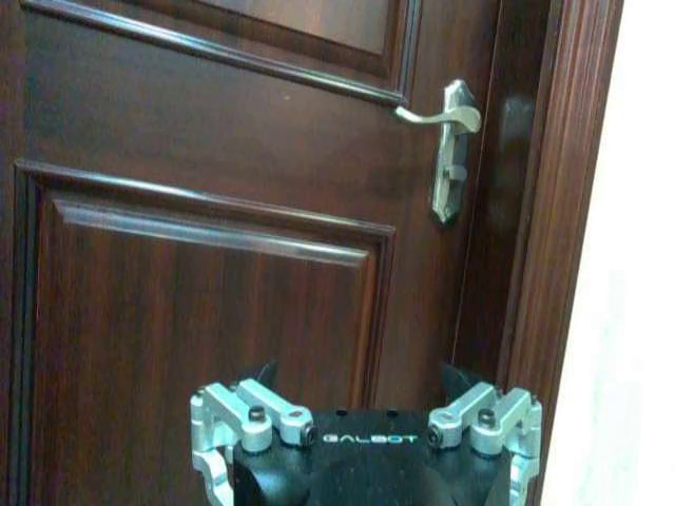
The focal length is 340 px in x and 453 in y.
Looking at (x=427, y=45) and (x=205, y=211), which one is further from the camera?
(x=427, y=45)

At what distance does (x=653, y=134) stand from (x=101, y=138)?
26.70 inches

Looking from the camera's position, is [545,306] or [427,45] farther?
[427,45]

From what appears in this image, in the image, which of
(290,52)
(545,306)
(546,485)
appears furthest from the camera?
(546,485)

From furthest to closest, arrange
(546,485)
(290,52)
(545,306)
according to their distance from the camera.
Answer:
(546,485) > (290,52) > (545,306)

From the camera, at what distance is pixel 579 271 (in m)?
0.432

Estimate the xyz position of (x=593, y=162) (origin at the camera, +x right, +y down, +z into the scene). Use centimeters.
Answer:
(28.2, -8.0, 38.4)

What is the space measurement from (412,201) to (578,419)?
311mm

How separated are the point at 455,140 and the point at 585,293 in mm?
224

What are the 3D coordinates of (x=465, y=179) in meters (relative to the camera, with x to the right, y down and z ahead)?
(0.170, -0.082, 0.477)

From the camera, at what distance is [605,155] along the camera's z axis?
0.424m

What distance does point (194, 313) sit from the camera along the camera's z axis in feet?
1.413

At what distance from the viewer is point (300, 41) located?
423 mm

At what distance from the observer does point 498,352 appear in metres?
0.421

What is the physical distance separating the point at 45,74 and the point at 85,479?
36.6 centimetres

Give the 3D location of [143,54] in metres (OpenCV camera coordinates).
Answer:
(-0.230, -0.175, 0.385)

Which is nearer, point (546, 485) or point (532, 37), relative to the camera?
point (532, 37)

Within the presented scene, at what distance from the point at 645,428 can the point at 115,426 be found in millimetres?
721

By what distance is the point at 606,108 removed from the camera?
0.417 m

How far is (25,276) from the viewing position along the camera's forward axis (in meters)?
0.387

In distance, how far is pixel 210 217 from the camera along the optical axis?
42.3 centimetres

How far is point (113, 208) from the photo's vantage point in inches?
15.63

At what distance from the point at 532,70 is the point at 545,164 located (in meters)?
0.093
